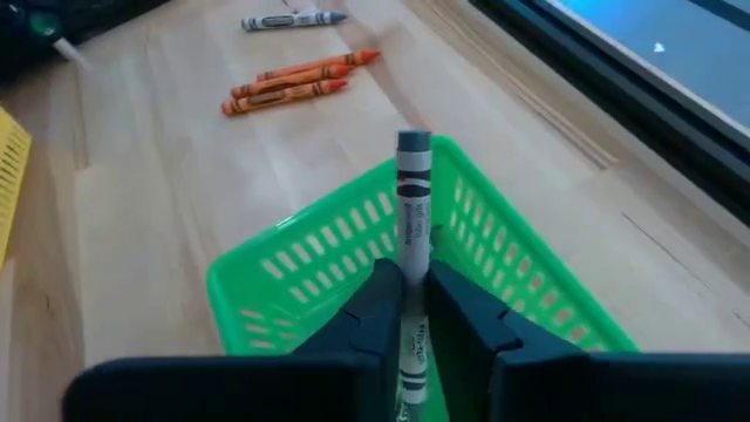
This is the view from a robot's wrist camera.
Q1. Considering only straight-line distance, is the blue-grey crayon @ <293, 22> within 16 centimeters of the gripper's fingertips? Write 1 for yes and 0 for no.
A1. 0

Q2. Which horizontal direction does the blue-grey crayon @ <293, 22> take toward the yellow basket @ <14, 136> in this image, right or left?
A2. left

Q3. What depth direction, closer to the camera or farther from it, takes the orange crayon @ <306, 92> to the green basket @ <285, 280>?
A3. closer

